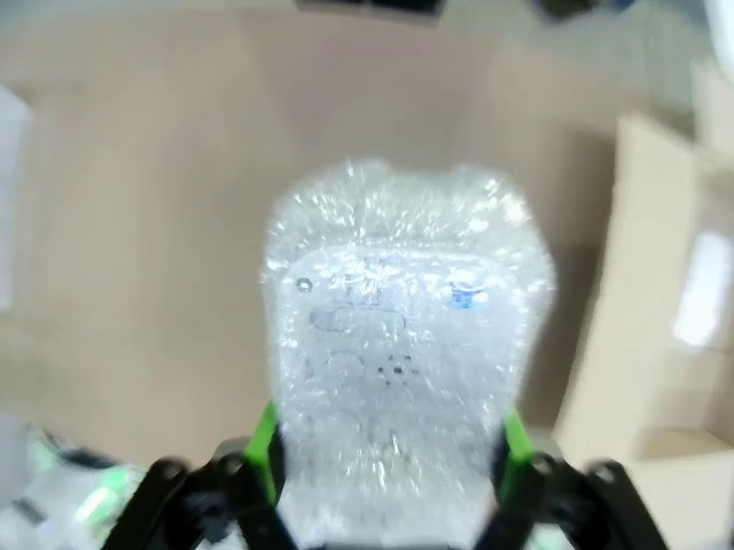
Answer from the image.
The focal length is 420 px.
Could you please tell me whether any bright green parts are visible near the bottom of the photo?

Yes, there are.

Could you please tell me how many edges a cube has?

Twelve edges

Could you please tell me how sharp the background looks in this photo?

The background is quite blurry and out of focus.

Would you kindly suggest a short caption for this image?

Gripper with a bubble-wrapped white item

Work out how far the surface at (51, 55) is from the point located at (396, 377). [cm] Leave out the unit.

64

